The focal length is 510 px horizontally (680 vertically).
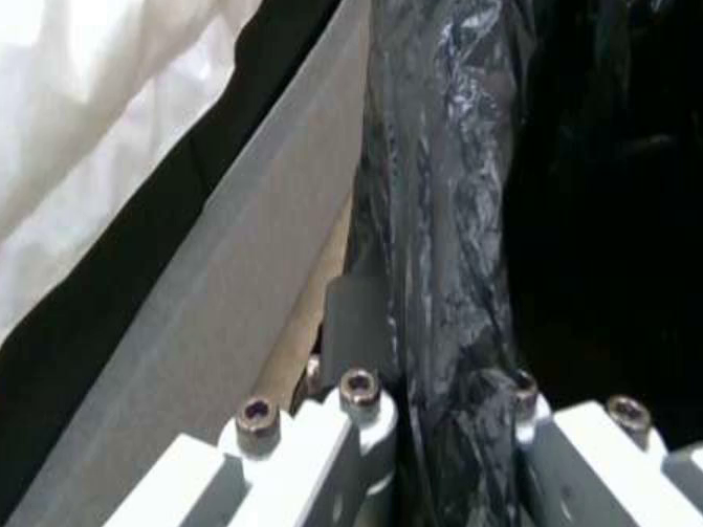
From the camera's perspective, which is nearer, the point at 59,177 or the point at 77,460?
the point at 59,177

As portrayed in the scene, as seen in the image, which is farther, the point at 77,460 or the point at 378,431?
the point at 77,460

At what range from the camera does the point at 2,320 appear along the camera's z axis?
0.289 metres

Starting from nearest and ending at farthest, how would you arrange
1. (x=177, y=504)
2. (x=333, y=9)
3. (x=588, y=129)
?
(x=177, y=504) < (x=588, y=129) < (x=333, y=9)

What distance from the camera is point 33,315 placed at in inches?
13.91

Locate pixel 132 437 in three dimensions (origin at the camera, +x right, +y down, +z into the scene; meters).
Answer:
(-0.190, 0.113, 0.442)

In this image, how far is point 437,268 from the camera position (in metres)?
0.099

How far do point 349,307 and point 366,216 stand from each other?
25mm

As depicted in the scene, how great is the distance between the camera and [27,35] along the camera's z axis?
261 millimetres

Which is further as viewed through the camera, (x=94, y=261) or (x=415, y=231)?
(x=94, y=261)

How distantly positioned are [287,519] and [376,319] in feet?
0.153

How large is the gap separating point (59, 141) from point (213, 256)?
23.9cm

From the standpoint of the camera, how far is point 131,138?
0.342m

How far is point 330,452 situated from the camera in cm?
8.2

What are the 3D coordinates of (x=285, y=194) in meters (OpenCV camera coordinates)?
(-0.083, -0.065, 0.642)

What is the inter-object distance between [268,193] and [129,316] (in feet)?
0.687

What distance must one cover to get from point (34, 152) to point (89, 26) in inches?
2.44

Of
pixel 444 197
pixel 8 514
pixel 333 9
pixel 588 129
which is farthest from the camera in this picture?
pixel 333 9

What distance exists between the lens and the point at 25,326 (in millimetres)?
349

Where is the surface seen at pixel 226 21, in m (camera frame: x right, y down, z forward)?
(-0.101, -0.148, 0.416)

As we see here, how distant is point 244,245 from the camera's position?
568 mm

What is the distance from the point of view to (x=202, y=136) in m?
0.522

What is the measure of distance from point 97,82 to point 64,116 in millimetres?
26
